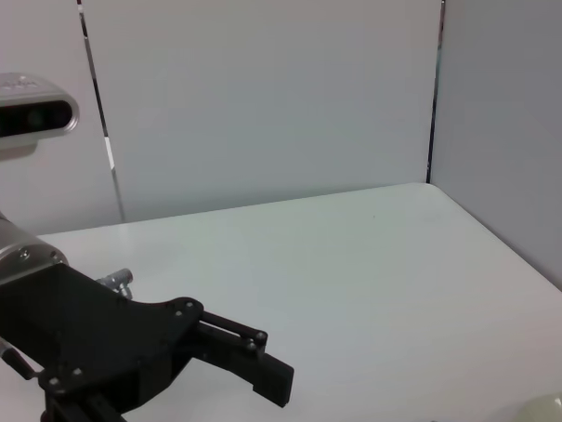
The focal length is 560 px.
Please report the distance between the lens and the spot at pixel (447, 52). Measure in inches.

Estimated at 26.4in.

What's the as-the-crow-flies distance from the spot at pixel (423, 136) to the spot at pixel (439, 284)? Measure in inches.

~10.1in

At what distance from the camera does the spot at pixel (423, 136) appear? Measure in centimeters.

73.4cm or so.

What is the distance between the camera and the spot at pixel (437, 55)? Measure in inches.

The spot at pixel (437, 55) sits about 27.1in away.

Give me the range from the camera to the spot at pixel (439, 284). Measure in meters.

About 0.544m.

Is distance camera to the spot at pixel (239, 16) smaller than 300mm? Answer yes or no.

no

